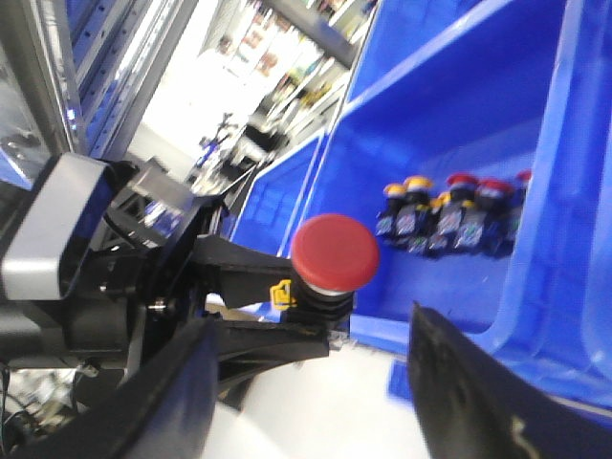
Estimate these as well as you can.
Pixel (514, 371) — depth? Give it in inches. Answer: approx. 12.4 in
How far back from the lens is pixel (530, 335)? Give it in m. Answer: approx. 0.276 m
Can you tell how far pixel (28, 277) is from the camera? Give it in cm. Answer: approx. 19.6 cm
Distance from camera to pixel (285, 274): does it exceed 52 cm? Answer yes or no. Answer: no
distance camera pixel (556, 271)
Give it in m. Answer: approx. 0.285 m
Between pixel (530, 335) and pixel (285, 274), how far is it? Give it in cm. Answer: approx. 14.8 cm
